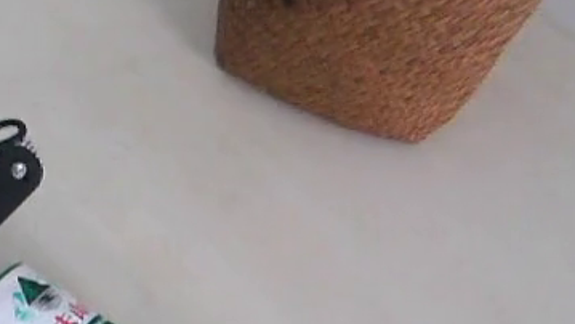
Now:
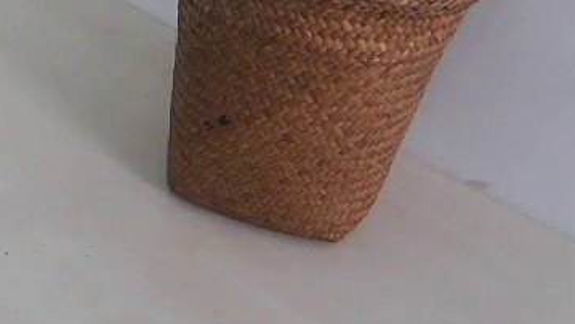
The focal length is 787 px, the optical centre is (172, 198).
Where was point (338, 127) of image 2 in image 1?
[442, 23]
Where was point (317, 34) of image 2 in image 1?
out of view
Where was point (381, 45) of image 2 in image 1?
out of view
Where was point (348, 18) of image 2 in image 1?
out of view
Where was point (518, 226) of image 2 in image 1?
out of view
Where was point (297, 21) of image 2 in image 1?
out of view
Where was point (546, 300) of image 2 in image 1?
out of view
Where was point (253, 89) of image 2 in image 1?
out of view
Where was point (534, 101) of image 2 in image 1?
out of view
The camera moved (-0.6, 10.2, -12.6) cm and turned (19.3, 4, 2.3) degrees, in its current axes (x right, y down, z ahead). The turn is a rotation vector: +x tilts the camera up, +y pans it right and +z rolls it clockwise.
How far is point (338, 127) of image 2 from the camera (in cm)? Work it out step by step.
Same point in image 1: (442, 23)
Lens distortion: small
With the camera's turn undone = (442, 23) rotated by (-19.3, -4, -2.3) degrees = (375, 283)
Disparity in y = 283 - 127 = 156 px
Pixels from centre = 283 - 198 = 85 px
Depth = (focal length × move down - pixels from centre × move ahead) / disparity = (787 × 10.2 - 85 × (-12.6)) / 156 = (8027.4 - (-1071)) / 156 = 9098.4 / 156 = 58.3 cm
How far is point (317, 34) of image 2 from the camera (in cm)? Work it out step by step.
Same point in image 1: out of view, so can't triangulate
Estimated depth ≈ 52.7 cm
